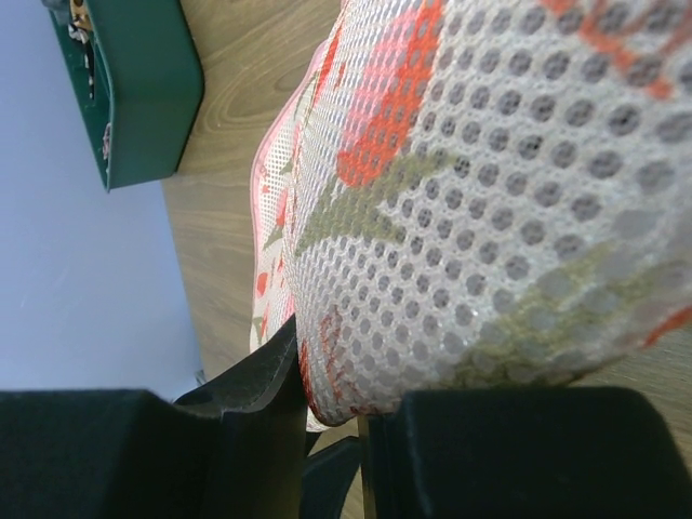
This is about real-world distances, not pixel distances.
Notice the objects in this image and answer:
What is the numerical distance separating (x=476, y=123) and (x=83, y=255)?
700 millimetres

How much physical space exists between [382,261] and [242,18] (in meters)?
0.312

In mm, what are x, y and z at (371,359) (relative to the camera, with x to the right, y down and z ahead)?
(4, 17, 74)

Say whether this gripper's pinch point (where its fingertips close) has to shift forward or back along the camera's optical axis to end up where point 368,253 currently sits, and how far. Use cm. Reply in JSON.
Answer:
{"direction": "back", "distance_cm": 7.1}

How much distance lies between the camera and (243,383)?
8.3 cm

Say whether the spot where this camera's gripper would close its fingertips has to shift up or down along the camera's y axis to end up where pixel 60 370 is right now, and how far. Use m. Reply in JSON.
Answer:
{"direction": "down", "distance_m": 0.144}

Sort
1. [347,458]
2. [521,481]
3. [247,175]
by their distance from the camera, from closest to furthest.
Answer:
[521,481] < [347,458] < [247,175]

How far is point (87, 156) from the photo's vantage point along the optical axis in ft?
1.997

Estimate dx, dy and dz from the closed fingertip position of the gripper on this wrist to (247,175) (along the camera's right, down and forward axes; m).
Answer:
(-0.083, -0.095, 0.223)

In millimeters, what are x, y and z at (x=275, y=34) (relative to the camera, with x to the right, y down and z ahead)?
(-50, -153, 284)

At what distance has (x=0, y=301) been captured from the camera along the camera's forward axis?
1.889 ft

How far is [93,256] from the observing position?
63.4 centimetres

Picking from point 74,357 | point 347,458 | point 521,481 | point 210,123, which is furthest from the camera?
point 74,357

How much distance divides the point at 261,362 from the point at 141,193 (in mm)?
655

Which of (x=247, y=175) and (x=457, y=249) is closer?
(x=457, y=249)

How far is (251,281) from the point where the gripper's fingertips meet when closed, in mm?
294

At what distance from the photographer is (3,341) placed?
58.4 cm

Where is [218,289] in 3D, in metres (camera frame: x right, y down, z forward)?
(-0.161, 0.034, 0.525)

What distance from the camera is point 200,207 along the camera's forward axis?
0.504 m

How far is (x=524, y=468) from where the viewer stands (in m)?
0.030

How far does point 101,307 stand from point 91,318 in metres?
0.021

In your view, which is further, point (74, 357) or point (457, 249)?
point (74, 357)

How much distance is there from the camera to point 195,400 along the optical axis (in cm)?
7.2

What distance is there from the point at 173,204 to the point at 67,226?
16.3cm

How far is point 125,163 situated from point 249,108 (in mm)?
201

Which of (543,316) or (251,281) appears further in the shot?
(251,281)

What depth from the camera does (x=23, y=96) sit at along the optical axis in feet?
1.829
